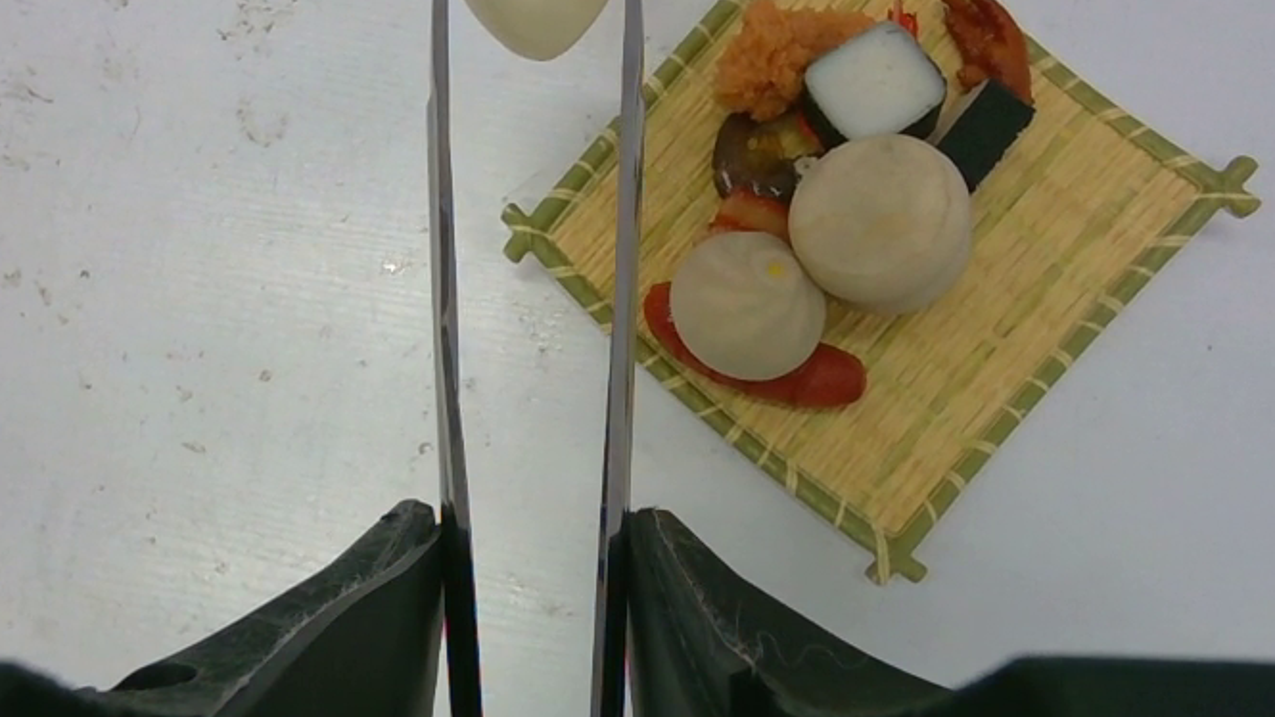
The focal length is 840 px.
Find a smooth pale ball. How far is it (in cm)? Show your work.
Position in the image: (742, 296)
Opposite edges: (697, 245), (792, 368)
Apparent span = √((792 − 697)² + (368 − 245)²) = 155 px
Physical span ≈ 5.7 cm
Distance = focal length × physical span / apparent span = 840 × 5.7 / 155 = 30.9 cm
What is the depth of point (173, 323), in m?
0.37
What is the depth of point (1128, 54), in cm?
35.5
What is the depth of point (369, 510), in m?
0.37
